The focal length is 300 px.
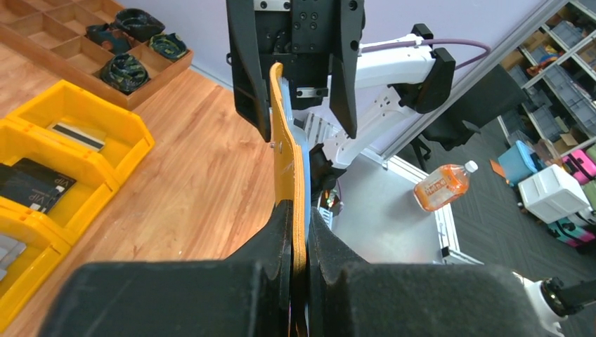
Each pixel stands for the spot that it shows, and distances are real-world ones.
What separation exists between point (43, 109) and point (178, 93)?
11.49 inches

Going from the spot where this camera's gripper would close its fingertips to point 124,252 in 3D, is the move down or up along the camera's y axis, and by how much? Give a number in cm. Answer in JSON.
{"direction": "down", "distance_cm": 11.5}

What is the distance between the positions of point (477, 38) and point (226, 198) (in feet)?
2.329

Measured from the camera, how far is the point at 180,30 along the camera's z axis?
0.846 metres

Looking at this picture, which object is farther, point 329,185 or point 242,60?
point 329,185

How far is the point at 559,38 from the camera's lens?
14.199ft

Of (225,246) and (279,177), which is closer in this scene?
(279,177)

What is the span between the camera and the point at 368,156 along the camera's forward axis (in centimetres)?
100.0

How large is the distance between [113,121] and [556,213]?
406.8 cm

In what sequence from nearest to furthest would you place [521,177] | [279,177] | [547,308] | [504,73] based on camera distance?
[279,177], [547,308], [504,73], [521,177]

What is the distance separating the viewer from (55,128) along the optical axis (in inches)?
21.47

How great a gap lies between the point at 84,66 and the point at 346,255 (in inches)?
31.35

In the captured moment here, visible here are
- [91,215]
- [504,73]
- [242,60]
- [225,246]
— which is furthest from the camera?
[504,73]

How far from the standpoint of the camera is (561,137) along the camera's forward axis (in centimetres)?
381.6

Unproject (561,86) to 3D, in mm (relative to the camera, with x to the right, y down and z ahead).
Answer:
(3444, -1136, 4003)

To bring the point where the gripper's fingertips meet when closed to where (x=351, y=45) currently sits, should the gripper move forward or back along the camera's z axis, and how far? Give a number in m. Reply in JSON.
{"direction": "forward", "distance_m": 0.112}

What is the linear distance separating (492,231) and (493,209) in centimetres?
34.9

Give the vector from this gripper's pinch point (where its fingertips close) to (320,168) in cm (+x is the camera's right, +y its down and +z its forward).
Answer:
(3.6, -2.5, 49.8)

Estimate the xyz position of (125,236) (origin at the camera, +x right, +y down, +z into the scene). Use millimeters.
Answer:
(-302, 110, 511)

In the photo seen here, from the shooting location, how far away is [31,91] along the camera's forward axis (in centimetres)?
57.5

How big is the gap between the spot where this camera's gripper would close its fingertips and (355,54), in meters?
0.166

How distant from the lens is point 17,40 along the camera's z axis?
1.933 feet

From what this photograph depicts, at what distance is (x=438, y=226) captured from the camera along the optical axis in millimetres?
966

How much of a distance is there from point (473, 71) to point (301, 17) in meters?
0.695

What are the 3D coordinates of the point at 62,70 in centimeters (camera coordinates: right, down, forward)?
(-48.9, -20.5, 60.8)

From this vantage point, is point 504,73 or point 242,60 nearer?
point 242,60

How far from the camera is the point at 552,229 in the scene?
3333 millimetres
